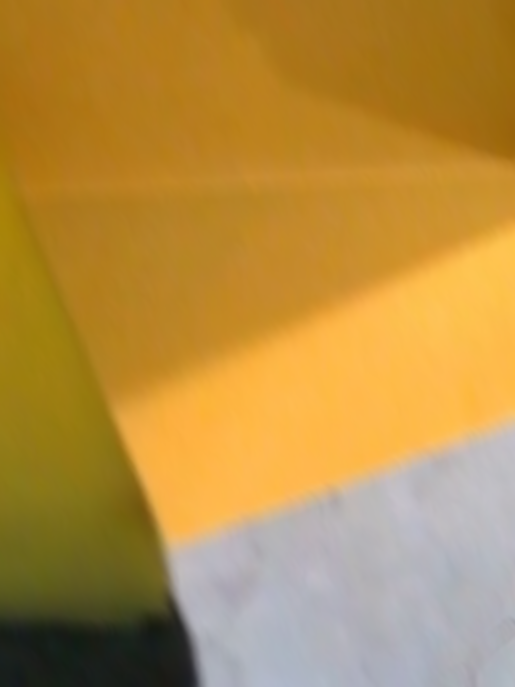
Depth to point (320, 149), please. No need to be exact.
78 mm
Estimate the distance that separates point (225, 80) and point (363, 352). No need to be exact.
37 mm
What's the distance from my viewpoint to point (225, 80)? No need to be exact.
70 mm
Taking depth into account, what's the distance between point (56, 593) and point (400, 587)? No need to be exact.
99 mm
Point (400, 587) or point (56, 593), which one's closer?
Point (56, 593)
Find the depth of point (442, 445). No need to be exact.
116 mm
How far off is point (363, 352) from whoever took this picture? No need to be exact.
100 mm
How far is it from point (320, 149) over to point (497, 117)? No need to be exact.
15 mm
